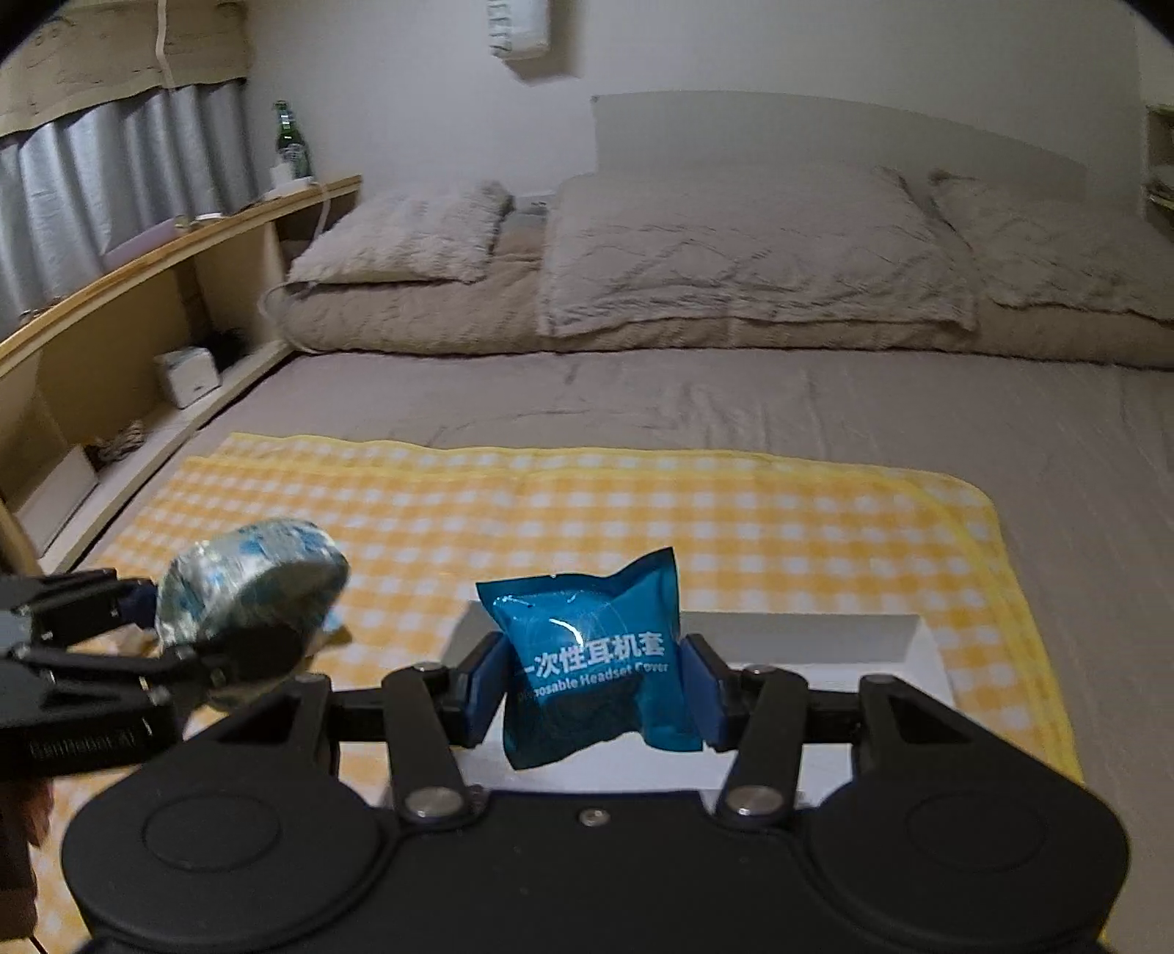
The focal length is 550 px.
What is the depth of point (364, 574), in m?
0.485
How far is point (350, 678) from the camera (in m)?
0.388
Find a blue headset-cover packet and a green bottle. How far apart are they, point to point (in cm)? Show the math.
Blue headset-cover packet: at (596, 674), depth ≈ 12.9 cm
Green bottle: at (291, 144), depth ≈ 92.4 cm
Difference in the image plane ≈ 117.0 cm
Depth difference = 92.4 − 12.9 = 79.5 cm
Distance = √(difference in the image plane² + depth difference²) = √(117.0² + 79.5²) = 141.5 cm
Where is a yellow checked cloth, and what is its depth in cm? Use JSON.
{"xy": [764, 534], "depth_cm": 46.9}
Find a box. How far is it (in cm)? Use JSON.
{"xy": [829, 650], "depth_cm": 34.8}
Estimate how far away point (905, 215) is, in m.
0.740
